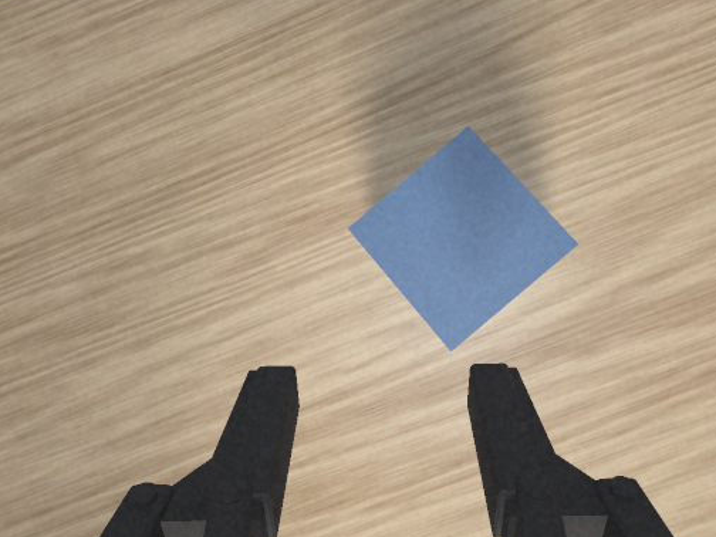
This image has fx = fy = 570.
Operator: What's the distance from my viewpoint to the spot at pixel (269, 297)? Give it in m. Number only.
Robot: 0.228
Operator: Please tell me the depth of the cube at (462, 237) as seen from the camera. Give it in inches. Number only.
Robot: 6.7
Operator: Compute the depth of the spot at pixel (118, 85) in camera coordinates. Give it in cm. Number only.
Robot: 25.1
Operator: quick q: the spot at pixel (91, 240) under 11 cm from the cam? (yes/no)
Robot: no
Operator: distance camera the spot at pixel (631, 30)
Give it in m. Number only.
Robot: 0.215
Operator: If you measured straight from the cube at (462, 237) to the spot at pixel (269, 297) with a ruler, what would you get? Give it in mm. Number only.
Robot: 91
